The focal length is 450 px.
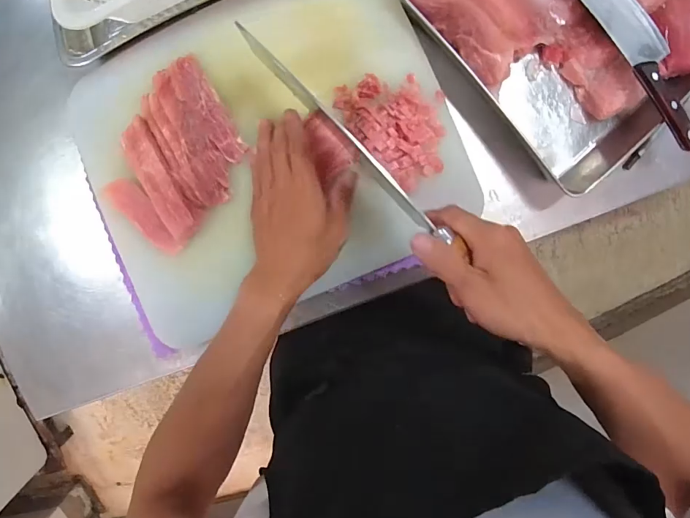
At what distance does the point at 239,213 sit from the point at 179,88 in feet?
0.492

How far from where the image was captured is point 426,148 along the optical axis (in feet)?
1.452

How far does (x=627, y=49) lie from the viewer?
1.316 ft

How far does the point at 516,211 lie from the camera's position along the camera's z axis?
494 millimetres

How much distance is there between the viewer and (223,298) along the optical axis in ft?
1.573

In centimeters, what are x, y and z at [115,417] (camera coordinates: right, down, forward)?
(-85.5, 56.5, 142.4)

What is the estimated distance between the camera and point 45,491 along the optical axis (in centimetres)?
124.1

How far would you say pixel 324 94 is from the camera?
45.2 cm

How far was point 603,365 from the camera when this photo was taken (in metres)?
0.282

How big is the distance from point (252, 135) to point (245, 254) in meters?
0.133

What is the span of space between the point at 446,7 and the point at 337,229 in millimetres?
268

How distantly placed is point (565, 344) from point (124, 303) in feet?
1.550

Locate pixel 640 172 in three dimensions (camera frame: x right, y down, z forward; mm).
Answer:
(385, -121, 490)

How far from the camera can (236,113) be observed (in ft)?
1.565

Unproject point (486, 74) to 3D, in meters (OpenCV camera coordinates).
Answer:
(0.147, -0.198, 0.433)

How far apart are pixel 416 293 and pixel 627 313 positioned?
3.802ft

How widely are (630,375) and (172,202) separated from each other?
0.436m

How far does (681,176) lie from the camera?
480 mm
